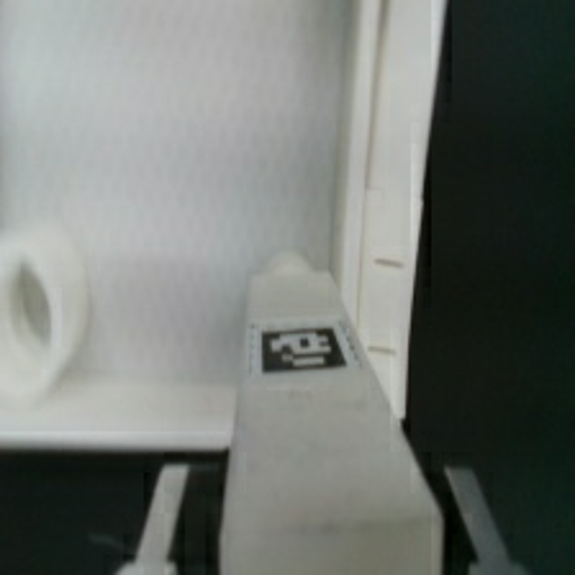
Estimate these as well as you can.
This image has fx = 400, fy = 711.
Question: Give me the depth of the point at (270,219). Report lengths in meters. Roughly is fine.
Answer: 0.18 m

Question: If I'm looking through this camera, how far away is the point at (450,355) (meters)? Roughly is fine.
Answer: 0.19 m

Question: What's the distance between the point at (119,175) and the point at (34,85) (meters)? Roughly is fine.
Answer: 0.04 m

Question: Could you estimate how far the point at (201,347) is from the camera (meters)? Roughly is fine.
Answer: 0.18 m

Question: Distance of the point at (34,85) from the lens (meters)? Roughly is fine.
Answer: 0.16 m

